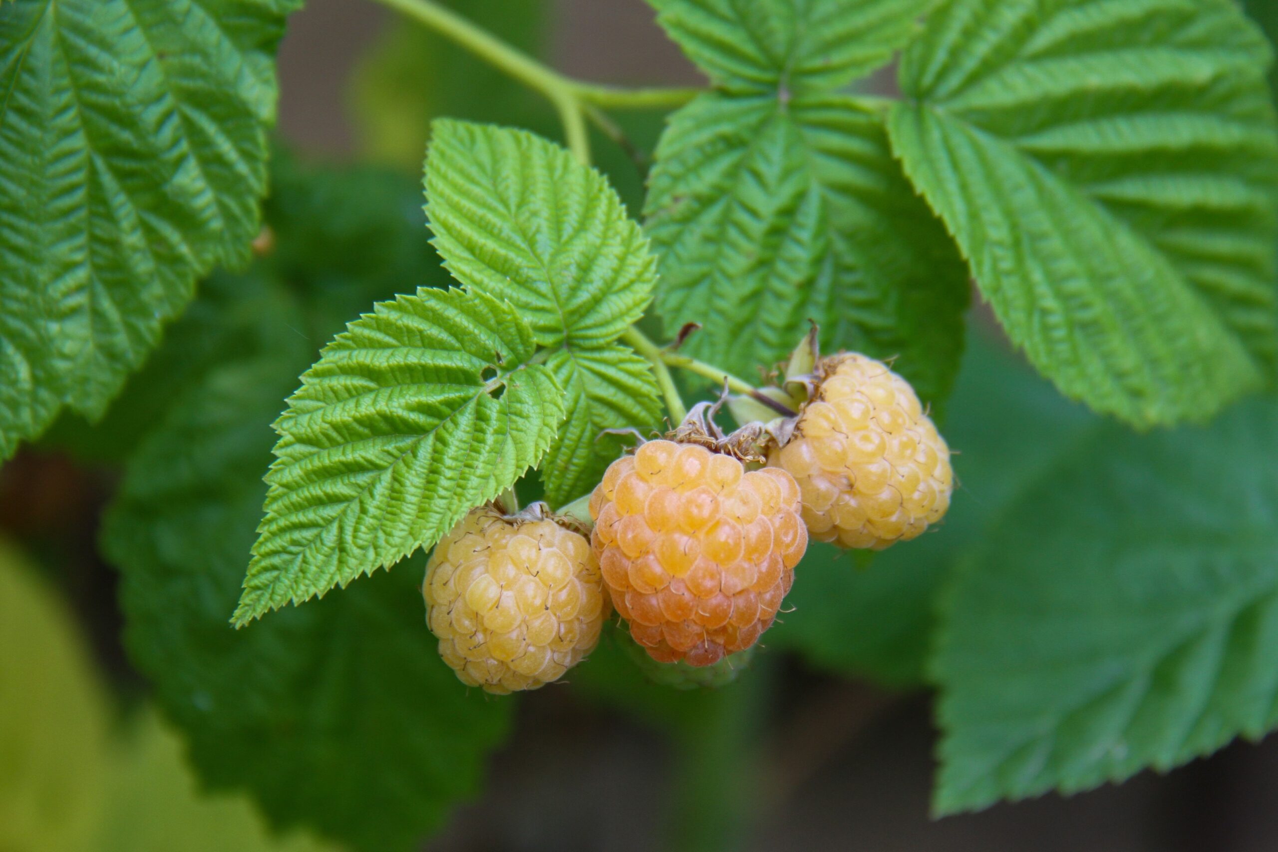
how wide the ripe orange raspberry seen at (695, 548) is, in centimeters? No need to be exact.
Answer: 2
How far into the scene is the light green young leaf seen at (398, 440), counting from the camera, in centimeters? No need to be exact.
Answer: 15
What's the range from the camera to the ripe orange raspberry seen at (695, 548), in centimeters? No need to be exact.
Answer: 14
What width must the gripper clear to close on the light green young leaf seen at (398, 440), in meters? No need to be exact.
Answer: 0.02
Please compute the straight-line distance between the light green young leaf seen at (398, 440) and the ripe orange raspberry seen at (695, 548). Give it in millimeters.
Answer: 30
